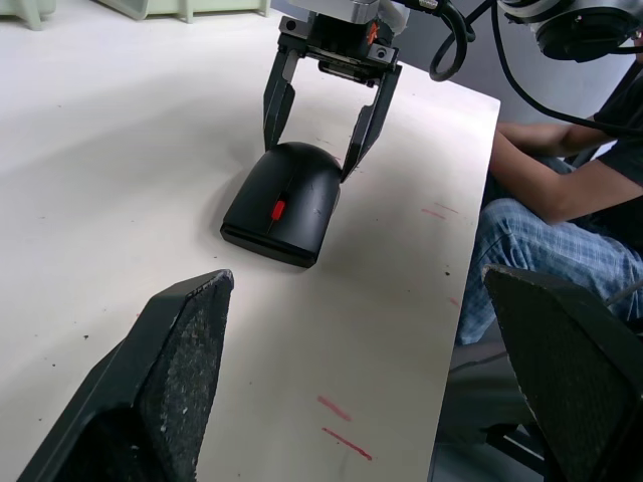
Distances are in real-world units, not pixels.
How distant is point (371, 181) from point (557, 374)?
0.274 metres

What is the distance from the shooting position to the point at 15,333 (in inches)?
6.43

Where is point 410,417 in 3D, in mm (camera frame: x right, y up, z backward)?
(41, -81, -180)

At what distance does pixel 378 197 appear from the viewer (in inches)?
12.52

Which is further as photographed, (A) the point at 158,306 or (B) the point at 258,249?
(B) the point at 258,249

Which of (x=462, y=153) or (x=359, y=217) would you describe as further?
(x=462, y=153)

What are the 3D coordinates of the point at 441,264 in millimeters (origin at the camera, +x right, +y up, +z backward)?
(82, -17, -272)

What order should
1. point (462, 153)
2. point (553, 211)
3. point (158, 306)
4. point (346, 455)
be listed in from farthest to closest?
point (553, 211) → point (462, 153) → point (346, 455) → point (158, 306)

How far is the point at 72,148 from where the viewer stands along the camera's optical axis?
0.269 meters

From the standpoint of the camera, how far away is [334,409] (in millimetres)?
173

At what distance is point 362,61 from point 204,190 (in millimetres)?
132

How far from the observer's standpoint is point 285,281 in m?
0.223

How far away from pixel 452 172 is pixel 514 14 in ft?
0.487

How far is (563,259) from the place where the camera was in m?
0.761

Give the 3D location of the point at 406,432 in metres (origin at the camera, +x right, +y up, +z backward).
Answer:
(0.038, -0.086, -0.175)

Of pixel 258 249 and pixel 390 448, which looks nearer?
pixel 390 448

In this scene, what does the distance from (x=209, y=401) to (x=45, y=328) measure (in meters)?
0.126

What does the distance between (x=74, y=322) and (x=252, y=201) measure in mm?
111

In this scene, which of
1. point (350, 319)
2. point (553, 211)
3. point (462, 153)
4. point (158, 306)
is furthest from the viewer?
point (553, 211)

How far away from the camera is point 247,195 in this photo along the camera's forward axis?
0.794 ft

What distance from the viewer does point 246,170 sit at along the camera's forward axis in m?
0.298

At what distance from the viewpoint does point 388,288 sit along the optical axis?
0.239 meters

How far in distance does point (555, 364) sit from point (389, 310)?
0.505 ft
